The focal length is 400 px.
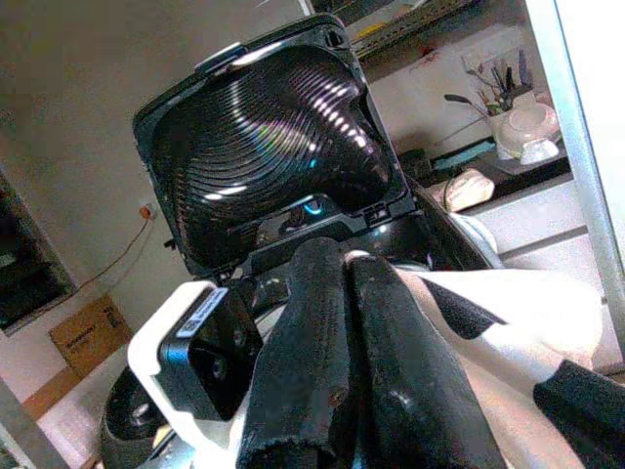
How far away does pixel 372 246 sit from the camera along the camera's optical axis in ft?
2.394

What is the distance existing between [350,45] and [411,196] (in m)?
0.277

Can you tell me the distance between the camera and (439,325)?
0.098m

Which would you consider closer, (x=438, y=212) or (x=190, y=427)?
(x=190, y=427)

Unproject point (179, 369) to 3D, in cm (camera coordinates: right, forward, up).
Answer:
(-4.6, 14.0, -4.9)

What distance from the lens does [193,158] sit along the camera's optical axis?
73.5 cm

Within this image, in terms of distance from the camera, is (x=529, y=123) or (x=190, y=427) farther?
(x=529, y=123)

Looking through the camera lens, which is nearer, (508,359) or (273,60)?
(508,359)

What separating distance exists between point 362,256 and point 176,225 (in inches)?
29.12

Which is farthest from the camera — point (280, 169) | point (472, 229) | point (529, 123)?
point (529, 123)

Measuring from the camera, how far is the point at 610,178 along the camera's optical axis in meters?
0.260

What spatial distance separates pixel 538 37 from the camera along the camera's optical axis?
26.4cm

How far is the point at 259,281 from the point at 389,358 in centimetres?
72.5

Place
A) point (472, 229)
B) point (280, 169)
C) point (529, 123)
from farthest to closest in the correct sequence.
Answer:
point (529, 123), point (280, 169), point (472, 229)

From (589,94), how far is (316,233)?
53.5 centimetres

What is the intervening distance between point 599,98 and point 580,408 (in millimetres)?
236

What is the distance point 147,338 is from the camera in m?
0.149

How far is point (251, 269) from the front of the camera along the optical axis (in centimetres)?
78.7

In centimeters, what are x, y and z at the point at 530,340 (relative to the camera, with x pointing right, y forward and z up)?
(5.4, 9.6, -2.7)

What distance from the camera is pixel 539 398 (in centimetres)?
8.9

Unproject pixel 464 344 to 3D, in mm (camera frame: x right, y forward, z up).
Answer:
(37, 95, -27)

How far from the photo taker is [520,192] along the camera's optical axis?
841mm

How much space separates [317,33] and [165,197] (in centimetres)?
41.2
